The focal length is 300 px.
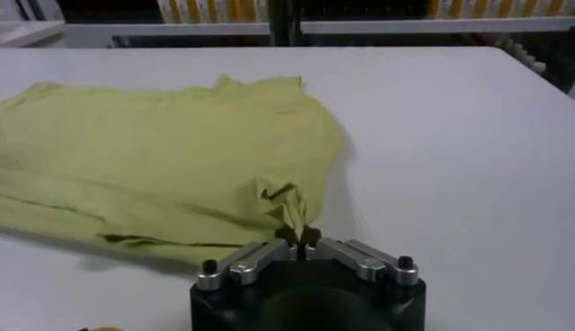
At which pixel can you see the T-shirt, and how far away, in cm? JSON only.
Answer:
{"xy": [163, 153], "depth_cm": 34.9}

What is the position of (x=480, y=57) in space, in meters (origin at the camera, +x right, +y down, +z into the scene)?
(0.358, -0.211, 0.558)

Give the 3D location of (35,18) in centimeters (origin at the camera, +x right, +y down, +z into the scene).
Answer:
(-155.3, -91.4, 180.2)

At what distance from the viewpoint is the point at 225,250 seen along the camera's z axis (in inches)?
9.91

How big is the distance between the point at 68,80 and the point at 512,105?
74.6 cm

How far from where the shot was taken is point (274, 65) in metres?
0.567

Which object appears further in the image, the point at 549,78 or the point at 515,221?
the point at 549,78

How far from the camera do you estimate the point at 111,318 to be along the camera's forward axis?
20.9 cm

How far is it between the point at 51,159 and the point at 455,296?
1.416ft

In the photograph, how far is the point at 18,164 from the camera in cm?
33.8

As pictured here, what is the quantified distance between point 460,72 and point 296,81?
0.939 feet

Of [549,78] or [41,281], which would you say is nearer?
[41,281]

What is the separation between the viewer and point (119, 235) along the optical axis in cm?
25.5

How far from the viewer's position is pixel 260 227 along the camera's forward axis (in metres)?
0.268

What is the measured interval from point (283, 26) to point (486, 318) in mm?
1007

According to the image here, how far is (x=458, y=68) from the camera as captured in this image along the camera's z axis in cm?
52.2

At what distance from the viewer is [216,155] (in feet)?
1.116

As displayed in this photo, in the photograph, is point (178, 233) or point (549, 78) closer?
point (178, 233)
